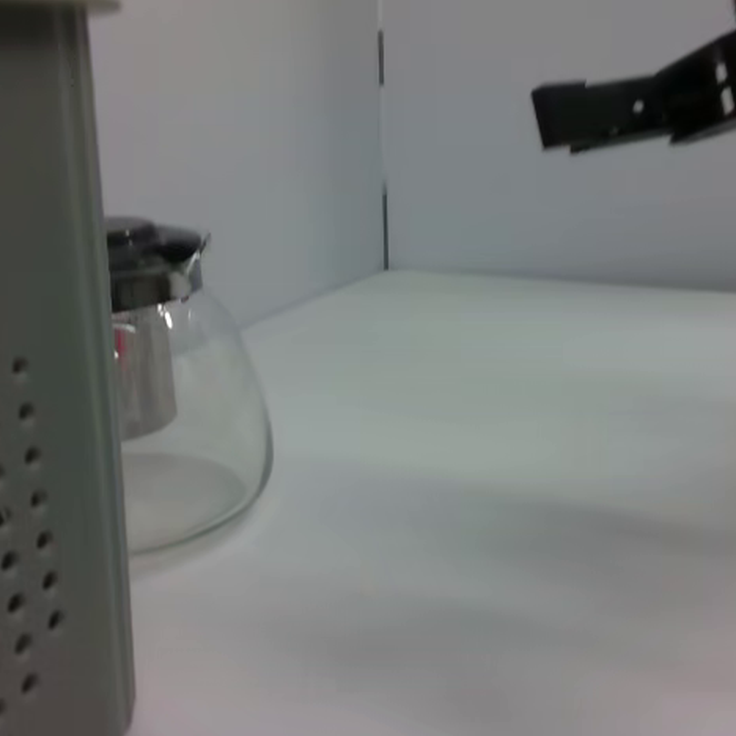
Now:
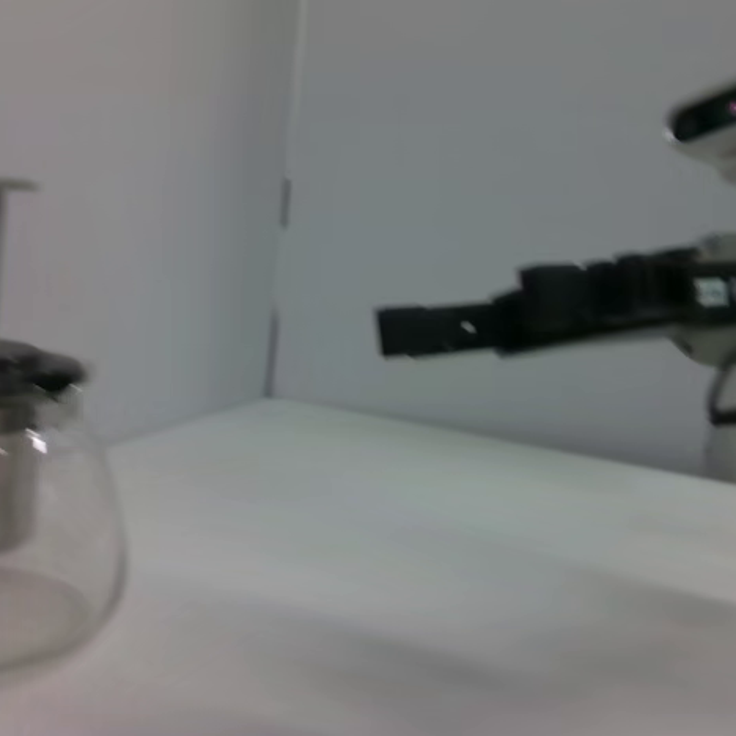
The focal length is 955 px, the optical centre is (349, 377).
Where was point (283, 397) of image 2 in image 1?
[402, 268]
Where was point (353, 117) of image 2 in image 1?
out of view
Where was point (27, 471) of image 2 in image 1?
[162, 349]
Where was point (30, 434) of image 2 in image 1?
[160, 310]
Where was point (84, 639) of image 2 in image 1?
[240, 514]
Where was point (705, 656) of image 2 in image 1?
out of view
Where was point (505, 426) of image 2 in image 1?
[645, 268]
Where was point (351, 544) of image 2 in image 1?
[497, 401]
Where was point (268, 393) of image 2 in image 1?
[386, 267]
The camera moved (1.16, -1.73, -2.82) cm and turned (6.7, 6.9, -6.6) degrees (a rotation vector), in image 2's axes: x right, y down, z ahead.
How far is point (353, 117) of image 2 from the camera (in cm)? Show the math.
Same point in image 1: out of view, so can't triangulate
Depth by eye: about 87.5 cm
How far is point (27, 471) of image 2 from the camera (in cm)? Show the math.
Same point in image 1: (162, 349)
Lens distortion: small
Without the rotation = (162, 349) rotated by (-6.7, -6.9, 6.6) degrees = (37, 433)
Disparity in y = 433 - 471 = -38 px
Pixels from centre = 433 - 377 = 56 px
Depth = (focal length * move down - pixels from centre * move ahead) / disparity = (955 * (-1.73) - 56 * (-2.82)) / (-38) = (-1652.15 - (-157.92)) / (-38) = -1494.23 / (-38) = 39.3 cm
